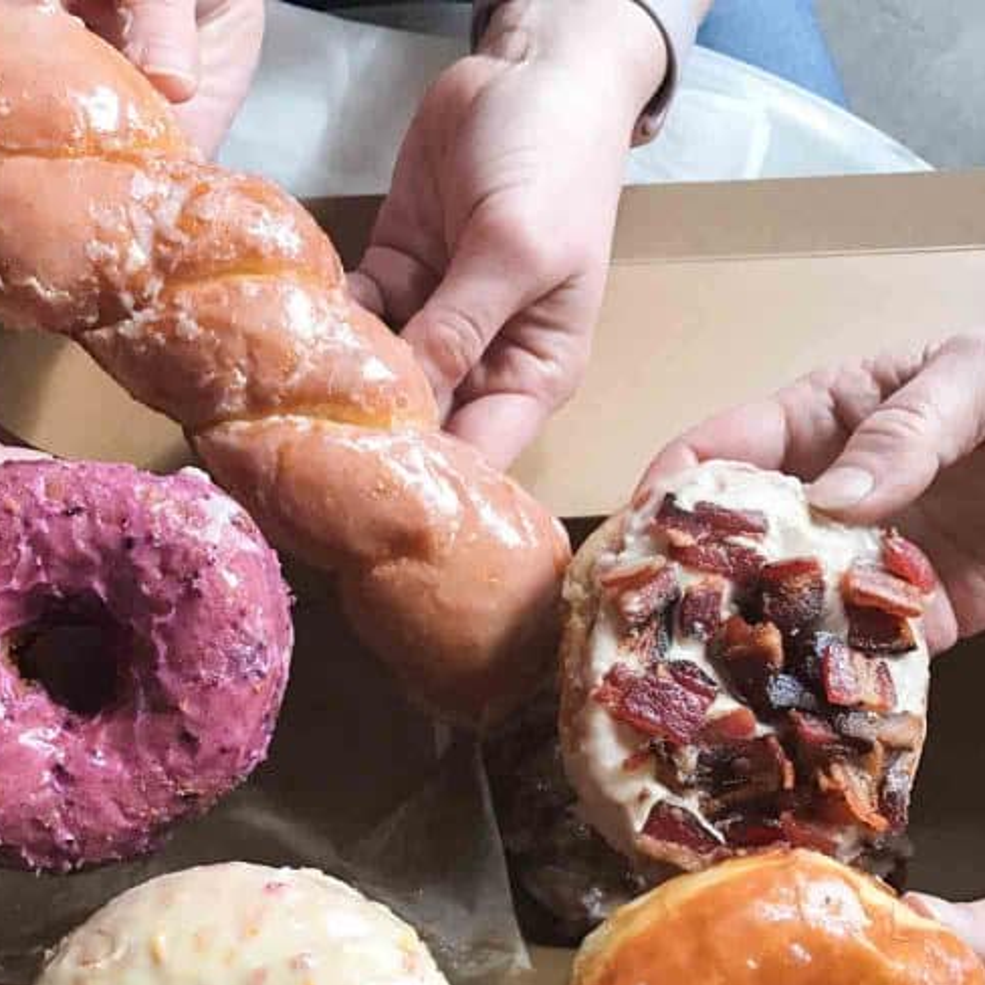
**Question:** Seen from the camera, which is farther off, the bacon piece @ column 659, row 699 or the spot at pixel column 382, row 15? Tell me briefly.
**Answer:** the spot at pixel column 382, row 15

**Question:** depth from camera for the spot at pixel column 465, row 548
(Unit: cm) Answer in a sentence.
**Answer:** The spot at pixel column 465, row 548 sits about 49.0 centimeters away.

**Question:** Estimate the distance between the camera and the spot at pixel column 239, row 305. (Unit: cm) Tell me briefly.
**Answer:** 48.3 centimeters or so.

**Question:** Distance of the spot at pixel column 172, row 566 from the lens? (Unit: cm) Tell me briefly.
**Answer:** 45.2 centimeters.

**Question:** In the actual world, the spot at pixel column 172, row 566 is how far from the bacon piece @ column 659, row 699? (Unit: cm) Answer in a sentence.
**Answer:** I get 10.0 centimeters.

